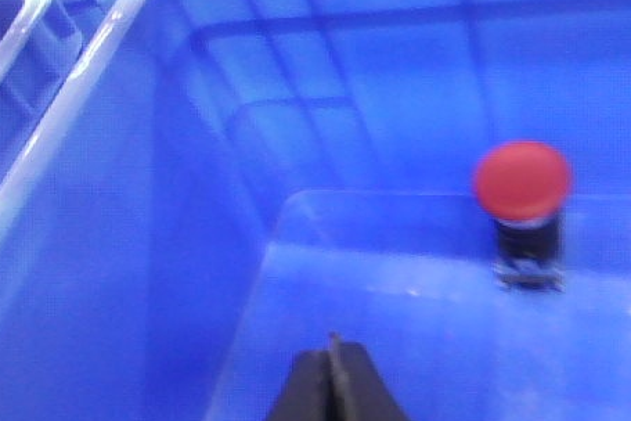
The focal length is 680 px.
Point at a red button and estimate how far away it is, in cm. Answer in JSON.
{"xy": [523, 179], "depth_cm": 28.4}
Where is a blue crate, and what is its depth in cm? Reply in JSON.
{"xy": [237, 187], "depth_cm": 37.2}
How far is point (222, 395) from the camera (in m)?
0.356
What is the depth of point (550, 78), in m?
0.291
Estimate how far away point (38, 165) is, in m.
0.255
